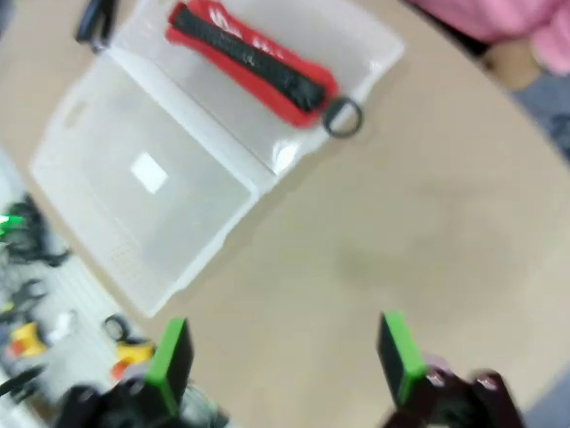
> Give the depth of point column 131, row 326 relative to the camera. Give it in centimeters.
It's 66.4 cm away.
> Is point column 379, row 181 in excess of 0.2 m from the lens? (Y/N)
Y.
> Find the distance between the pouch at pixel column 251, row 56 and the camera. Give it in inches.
Estimated at 12.2 in.
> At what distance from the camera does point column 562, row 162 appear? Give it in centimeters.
34.7 cm.
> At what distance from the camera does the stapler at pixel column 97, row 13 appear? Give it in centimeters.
That's 41.2 cm.
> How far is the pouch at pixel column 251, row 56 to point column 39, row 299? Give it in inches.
31.6 in
